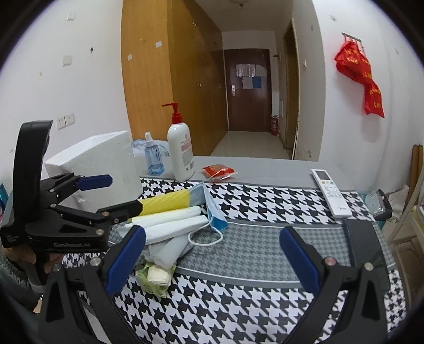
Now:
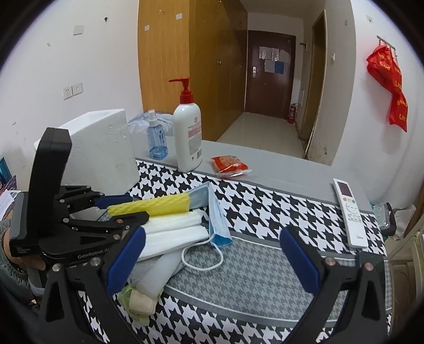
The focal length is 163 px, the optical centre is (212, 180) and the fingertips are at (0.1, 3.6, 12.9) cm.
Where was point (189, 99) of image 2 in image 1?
[179, 120]
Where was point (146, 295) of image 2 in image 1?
[163, 268]
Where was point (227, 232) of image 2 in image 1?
[223, 218]
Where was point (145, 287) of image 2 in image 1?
[162, 259]
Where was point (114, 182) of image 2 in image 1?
[122, 193]
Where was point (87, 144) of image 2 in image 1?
[96, 160]
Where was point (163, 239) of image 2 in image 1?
[170, 226]
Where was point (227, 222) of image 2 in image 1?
[222, 213]
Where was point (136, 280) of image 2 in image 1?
[153, 254]
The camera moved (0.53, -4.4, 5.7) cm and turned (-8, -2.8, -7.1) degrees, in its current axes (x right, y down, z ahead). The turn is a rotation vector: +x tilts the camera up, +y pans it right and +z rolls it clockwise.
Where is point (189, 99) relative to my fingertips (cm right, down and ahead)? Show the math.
Match in image 1: (179, 120)
Lens distortion: small
With the camera's turn undone = (179, 120) rotated by (8, 2.8, 7.1) degrees = (195, 90)
Disparity in y = 90 - 99 = -9 px, too small to triangulate
Estimated depth ≈ 28.1 cm
Right of the camera ≈ -4.2 cm
Down from the camera ≈ -15.3 cm
From the fingertips = (right, down, depth) - fingertips = (-4.2, -15.3, 28.1) - (0.1, 3.6, 12.9) = (-4.3, -18.9, 15.2) cm
Between the fingers? no
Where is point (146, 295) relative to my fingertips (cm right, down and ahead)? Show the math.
Match in image 1: (163, 268)
Lens distortion: too large to triangulate
Estimated depth ≈ 12.3 cm
Right of the camera ≈ -6.6 cm
Down from the camera ≈ 11.6 cm
From the fingertips = (right, down, depth) - fingertips = (-6.6, 11.6, 12.3) - (0.1, 3.6, 12.9) = (-6.7, 8.0, -0.6) cm
Between the fingers? no
